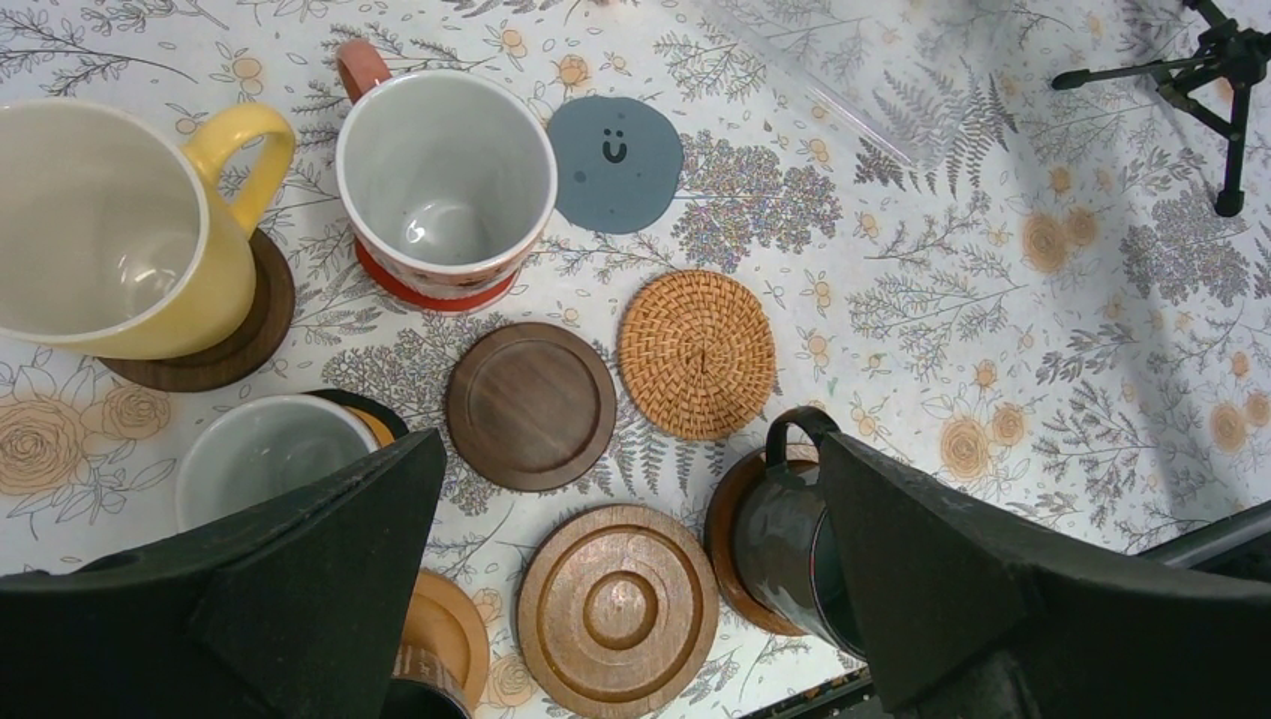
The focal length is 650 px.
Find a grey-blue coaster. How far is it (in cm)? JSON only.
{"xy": [615, 141], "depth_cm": 37.8}
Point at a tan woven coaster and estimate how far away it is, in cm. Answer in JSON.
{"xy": [694, 340], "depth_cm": 37.3}
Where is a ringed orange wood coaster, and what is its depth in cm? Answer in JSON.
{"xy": [619, 598], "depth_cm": 34.4}
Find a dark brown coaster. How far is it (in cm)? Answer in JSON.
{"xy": [531, 403], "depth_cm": 34.1}
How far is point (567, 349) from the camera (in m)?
0.35
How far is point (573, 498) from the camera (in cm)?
34.8
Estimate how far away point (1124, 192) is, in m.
0.50
